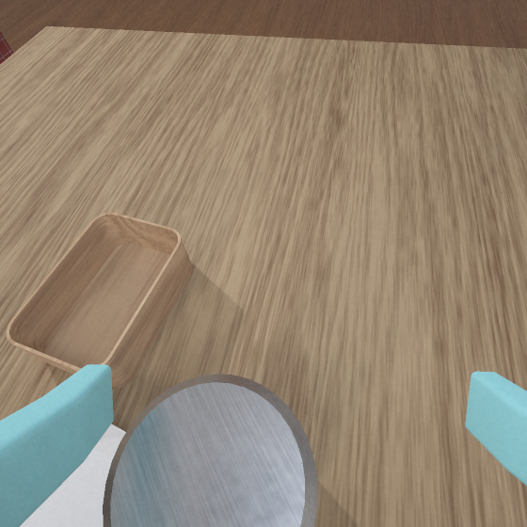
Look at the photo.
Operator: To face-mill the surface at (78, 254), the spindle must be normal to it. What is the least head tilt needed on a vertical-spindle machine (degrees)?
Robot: Approx. 90°.
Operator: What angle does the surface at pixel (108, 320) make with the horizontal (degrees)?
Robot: Approx. 0°.
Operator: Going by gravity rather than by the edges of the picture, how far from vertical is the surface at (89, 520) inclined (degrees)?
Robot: Approx. 90°.
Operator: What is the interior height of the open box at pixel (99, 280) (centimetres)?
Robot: Approx. 3.9 centimeters.
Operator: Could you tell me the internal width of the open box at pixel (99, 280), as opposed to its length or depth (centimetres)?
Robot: Approx. 7.5 centimeters.
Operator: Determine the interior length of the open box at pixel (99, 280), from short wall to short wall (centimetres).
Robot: Approx. 11.3 centimeters.
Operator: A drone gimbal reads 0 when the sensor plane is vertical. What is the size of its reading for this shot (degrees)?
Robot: Approx. 56°.
